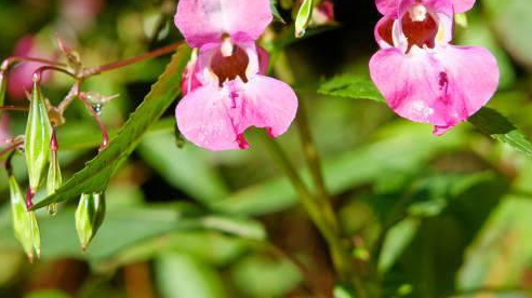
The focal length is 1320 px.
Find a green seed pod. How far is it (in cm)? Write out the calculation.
Pixel: (37, 138)
Endpoints: (36, 190), (39, 82)
Apparent span = √((39 − 36)² + (190 − 82)²) = 108 px
Real span ≈ 2.1 cm
Distance from the camera = focal length × real span / apparent span = 1320 × 2.1 / 108 = 25.7 cm
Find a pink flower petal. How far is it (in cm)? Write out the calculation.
Pixel: (436, 82)
Endpoints: (373, 81), (496, 84)
Apparent span = √((496 − 373)² + (84 − 81)²) = 123 px
Real span ≈ 2.3 cm
Distance from the camera = focal length × real span / apparent span = 1320 × 2.3 / 123 = 24.7 cm
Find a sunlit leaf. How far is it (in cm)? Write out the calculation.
Pixel: (124, 135)
Endpoints: (42, 206), (187, 49)
Apparent span = √((187 − 42)² + (206 − 49)²) = 214 px
Real span ≈ 4.1 cm
Distance from the camera = focal length × real span / apparent span = 1320 × 4.1 / 214 = 25.3 cm
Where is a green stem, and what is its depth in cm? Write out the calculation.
Pixel: (307, 202)
Endpoints: (268, 137), (346, 273)
Apparent span = √((346 − 268)² + (273 − 137)²) = 157 px
Real span ≈ 3.6 cm
Distance from the camera = focal length × real span / apparent span = 1320 × 3.6 / 157 = 30.3 cm
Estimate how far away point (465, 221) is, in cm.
34.9
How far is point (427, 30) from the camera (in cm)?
26.6
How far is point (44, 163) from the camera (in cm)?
25.7
